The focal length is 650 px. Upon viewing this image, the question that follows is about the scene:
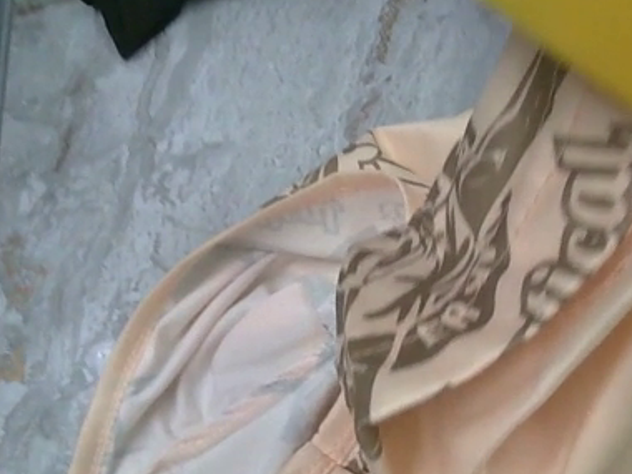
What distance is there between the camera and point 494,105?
0.120 m

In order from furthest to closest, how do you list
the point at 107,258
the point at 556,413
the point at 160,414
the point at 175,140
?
the point at 175,140 > the point at 107,258 > the point at 160,414 > the point at 556,413

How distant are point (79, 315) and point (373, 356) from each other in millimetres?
184

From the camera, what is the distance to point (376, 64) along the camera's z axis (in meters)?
0.328

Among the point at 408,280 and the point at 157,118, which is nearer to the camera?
the point at 408,280

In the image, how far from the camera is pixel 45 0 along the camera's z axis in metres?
0.379

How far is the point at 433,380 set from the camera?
109mm

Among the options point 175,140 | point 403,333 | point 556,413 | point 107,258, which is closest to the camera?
point 556,413

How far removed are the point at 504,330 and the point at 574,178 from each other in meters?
0.027

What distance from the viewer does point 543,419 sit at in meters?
0.105

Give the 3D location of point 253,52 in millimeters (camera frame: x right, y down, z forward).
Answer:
(-31, -92, 341)

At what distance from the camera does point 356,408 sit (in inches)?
4.50

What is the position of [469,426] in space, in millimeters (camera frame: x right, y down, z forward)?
(27, 33, 109)

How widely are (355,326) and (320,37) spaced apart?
0.241 m

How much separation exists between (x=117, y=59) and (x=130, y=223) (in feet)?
0.340

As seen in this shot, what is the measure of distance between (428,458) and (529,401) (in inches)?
0.95

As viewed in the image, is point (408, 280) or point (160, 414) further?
point (160, 414)

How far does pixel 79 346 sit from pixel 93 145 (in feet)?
0.340

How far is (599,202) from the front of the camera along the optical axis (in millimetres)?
97

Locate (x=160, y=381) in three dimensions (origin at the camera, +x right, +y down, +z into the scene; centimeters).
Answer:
(-6.0, 5.6, 25.0)

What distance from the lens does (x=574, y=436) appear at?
0.334ft

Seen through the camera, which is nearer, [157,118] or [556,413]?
[556,413]

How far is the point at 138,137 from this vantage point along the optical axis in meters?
0.318
